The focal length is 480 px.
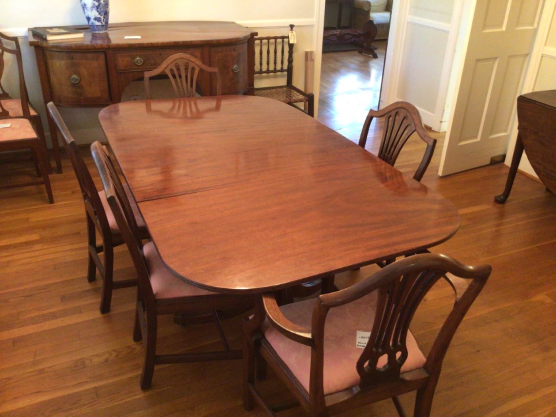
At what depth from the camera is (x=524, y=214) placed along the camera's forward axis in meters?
2.98

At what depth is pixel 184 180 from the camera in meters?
1.68

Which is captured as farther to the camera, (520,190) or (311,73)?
(311,73)

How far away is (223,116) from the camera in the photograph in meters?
2.32

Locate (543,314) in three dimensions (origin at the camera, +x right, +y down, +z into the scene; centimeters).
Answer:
(120, 48, 217)

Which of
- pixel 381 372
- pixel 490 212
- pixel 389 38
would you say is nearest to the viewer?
pixel 381 372

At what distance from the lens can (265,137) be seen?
2.08 metres

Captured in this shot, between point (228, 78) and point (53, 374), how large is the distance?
220 cm

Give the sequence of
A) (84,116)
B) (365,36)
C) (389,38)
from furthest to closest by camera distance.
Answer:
(365,36) → (389,38) → (84,116)

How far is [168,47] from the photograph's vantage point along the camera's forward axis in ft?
10.0

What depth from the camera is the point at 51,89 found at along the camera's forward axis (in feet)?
10.00

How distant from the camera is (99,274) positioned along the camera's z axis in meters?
2.32

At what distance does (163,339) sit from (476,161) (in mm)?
2656

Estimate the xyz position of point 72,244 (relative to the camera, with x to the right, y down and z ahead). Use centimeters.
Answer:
(-108, 19, 253)

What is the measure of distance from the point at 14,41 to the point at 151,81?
926 millimetres

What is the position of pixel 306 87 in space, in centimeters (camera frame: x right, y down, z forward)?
(25, -104, 415)

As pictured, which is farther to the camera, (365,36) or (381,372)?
(365,36)

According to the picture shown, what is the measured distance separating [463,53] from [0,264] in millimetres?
2908

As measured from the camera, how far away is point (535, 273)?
2.43 metres

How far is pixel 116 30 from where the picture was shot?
3258 mm

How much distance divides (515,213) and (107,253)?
2.40 metres

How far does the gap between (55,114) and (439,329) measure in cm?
176
